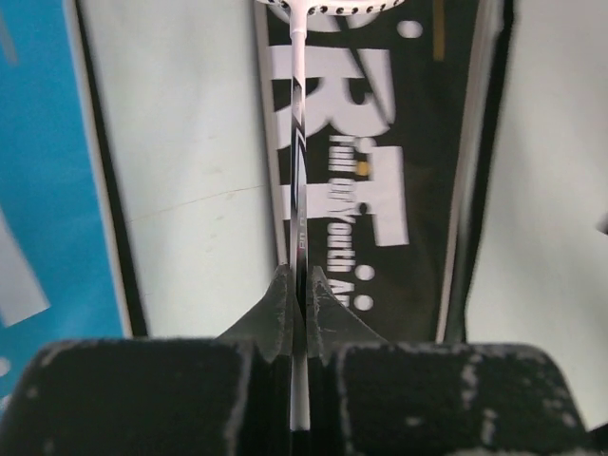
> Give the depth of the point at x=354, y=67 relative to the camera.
309 mm
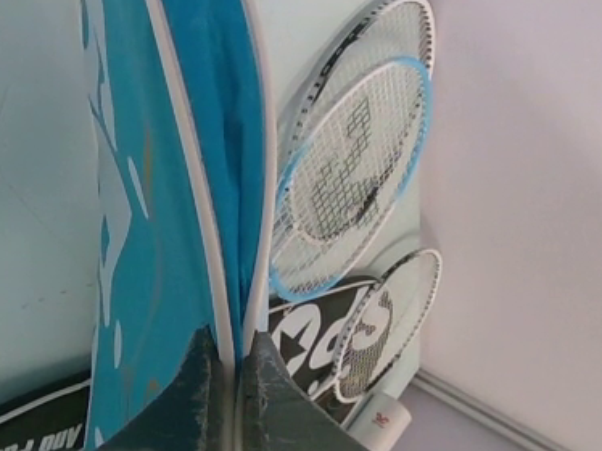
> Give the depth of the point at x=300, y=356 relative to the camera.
657 mm
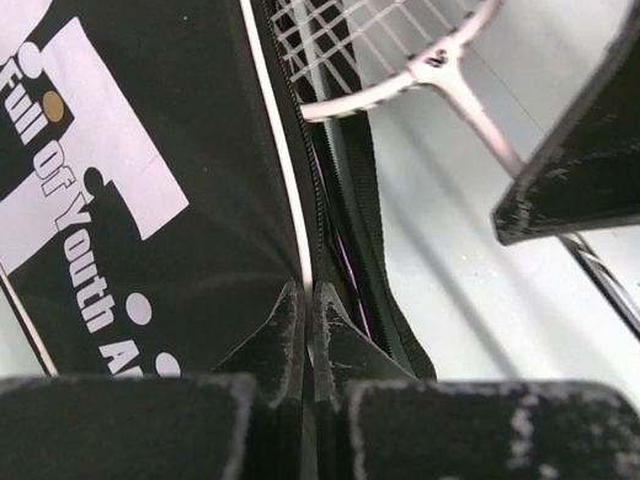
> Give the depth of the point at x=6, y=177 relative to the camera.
199 mm
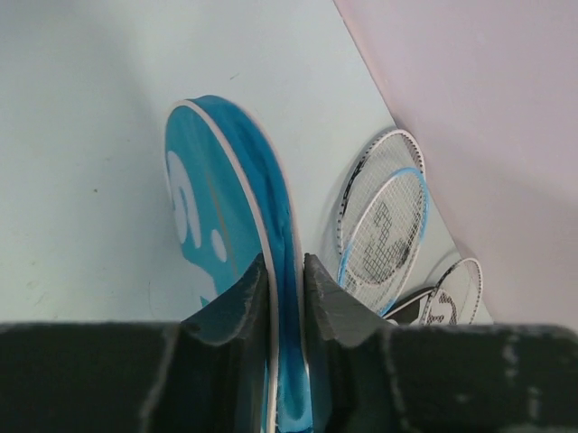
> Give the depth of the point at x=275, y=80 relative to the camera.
374 mm
